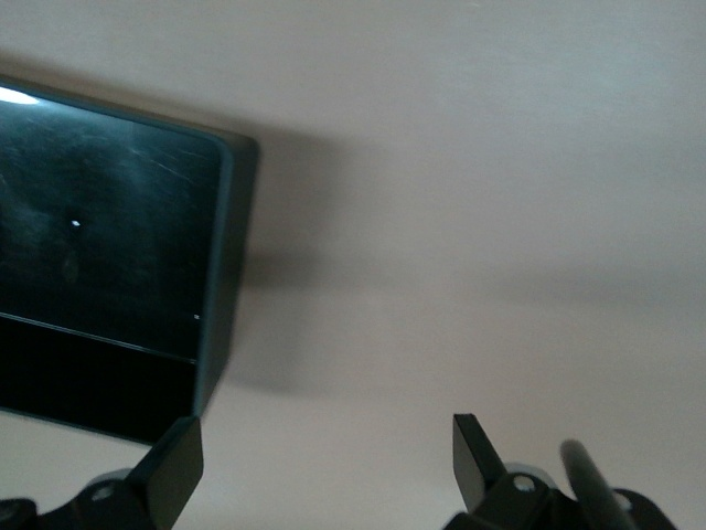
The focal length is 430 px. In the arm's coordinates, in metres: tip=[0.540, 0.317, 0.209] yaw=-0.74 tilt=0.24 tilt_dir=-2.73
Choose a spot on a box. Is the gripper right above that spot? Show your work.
Box: pixel (126, 207)
Going straight down, the gripper lands at: (364, 258)
Error right in the image ≈ -0.193 m
Error up in the image ≈ 0.043 m
Image right, in the arm's axes = (cos(yaw), sin(yaw)) = (cos(-0.74), sin(-0.74)) = (0.738, -0.674)
Image up, in the arm's axes = (-sin(yaw), cos(yaw)) = (0.674, 0.738)
Move = error right × image right + error up × image up = -0.193 × (0.738, -0.674) + 0.043 × (0.674, 0.738) = (-0.113, 0.162) m
New position = tip + move = (0.540, 0.317) + (-0.113, 0.162) = (0.427, 0.479) m
Distance to move = √((-0.113)² + 0.162²) = 0.198 m
Lined up (within 0.02 m)? 0.198 ≥ 0.02, so no
